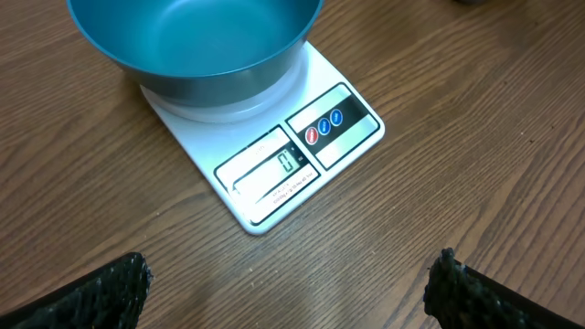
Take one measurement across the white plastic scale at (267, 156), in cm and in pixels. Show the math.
True span ~ 15.1 cm
Opposite edges: (196, 166), (331, 64)
Span in the image = sqrt((331 - 196)**2 + (166 - 64)**2) = 169 px
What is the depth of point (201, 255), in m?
0.228
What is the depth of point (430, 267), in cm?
23.7
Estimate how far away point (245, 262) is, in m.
0.229
